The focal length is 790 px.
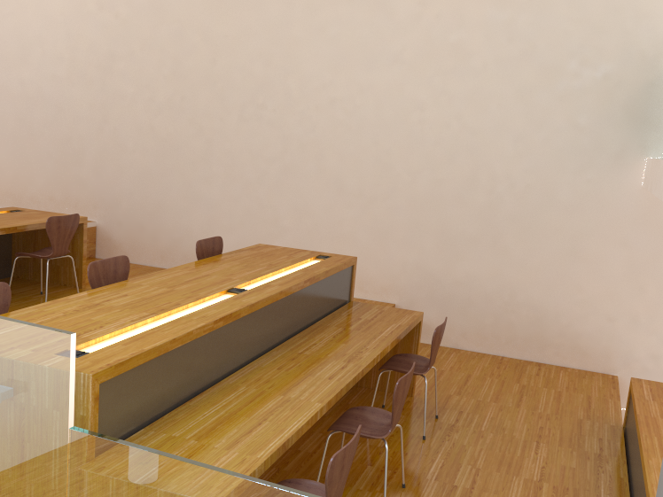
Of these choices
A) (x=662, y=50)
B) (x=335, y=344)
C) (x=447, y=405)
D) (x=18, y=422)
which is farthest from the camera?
(x=662, y=50)

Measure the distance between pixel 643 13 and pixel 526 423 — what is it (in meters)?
3.28

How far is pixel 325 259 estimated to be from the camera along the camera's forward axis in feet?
17.7

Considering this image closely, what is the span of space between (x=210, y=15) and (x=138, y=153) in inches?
58.6

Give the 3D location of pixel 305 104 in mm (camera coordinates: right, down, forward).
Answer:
(-236, -1280, 7076)

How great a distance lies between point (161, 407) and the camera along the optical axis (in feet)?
10.3

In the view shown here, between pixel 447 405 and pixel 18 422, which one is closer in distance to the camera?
pixel 18 422

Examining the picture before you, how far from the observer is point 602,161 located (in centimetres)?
636

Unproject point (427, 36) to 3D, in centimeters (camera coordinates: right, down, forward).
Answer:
(80, -177, 668)

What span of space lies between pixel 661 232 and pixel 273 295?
11.9 ft

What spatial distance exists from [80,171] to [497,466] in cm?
531

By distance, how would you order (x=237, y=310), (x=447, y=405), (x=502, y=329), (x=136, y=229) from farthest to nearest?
1. (x=136, y=229)
2. (x=502, y=329)
3. (x=447, y=405)
4. (x=237, y=310)

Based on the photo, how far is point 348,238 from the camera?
709cm

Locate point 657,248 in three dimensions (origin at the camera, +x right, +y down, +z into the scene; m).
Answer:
(2.57, 0.00, 6.31)

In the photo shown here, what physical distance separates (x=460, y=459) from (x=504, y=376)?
5.95 feet

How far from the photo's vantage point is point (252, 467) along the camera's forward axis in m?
2.72

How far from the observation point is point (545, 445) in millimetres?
4822

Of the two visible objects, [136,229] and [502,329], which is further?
[136,229]

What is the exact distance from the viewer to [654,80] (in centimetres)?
618

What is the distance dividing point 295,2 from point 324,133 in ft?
3.84

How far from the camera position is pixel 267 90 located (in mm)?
7176

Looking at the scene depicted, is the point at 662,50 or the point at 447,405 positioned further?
the point at 662,50

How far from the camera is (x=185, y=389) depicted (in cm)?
331
